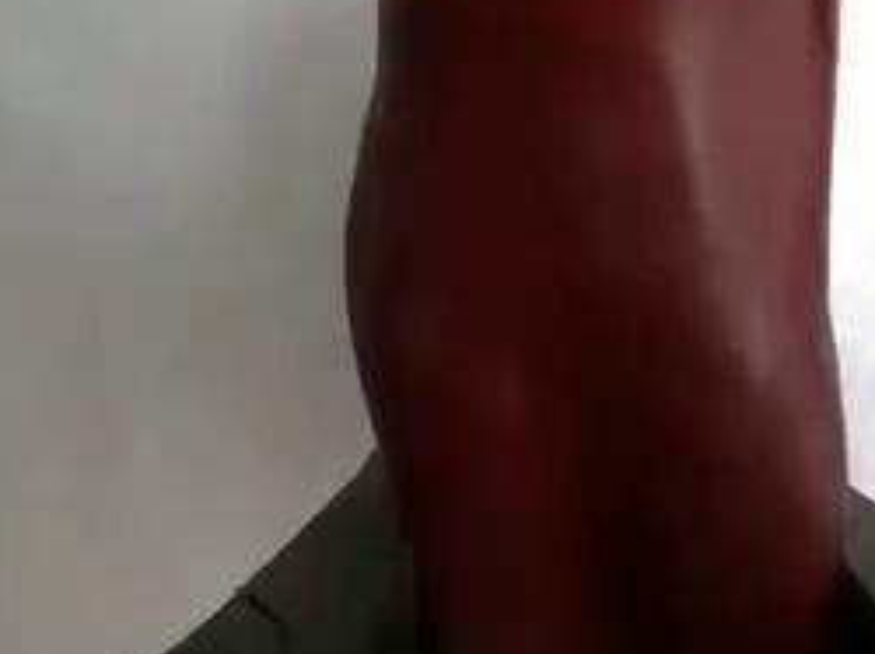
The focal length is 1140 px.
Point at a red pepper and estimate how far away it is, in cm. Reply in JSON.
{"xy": [589, 194], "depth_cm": 6.7}
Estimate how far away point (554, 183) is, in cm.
6.8
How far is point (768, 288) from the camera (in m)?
0.069
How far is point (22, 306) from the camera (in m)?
0.145
